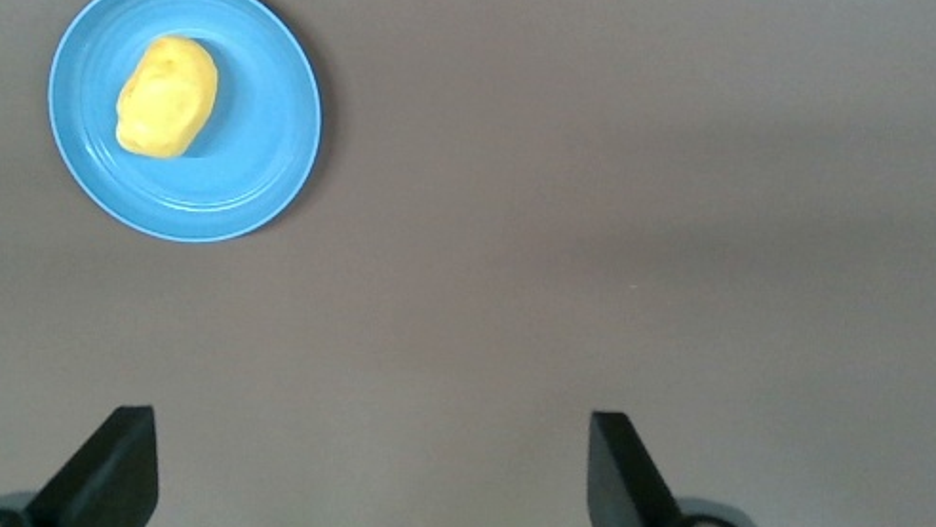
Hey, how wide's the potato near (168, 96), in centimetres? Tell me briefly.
Width-wise, the potato near (168, 96) comes in at 5.7 cm.
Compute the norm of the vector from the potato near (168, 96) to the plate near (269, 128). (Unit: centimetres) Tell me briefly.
Going straight from the potato near (168, 96) to the plate near (269, 128) covers 7.8 cm.
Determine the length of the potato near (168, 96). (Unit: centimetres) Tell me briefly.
Taking its longest dimension, the potato near (168, 96) measures about 8.8 cm.
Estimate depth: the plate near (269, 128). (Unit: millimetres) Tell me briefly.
In camera coordinates, the plate near (269, 128) has a depth of 547 mm.
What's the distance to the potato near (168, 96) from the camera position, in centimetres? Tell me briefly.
The potato near (168, 96) lies at roughly 49.9 cm from the camera.
